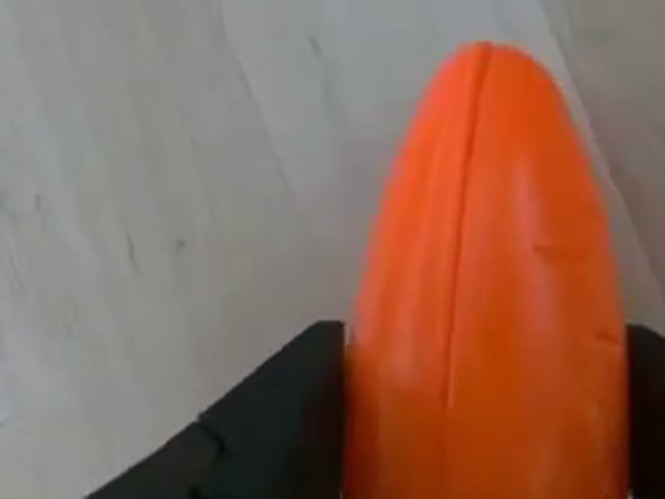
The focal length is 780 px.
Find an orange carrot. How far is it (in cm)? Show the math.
Pixel: (485, 321)
Opposite edges: (345, 349), (625, 349)
Apparent size = 625 − 345 = 280 px
Actual size ≈ 3.4 cm
Depth = focal length × actual size / apparent size = 780 × 3.4 / 280 = 9.5 cm
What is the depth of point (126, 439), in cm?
12.7
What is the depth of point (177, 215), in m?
0.126
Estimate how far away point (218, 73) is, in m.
0.124
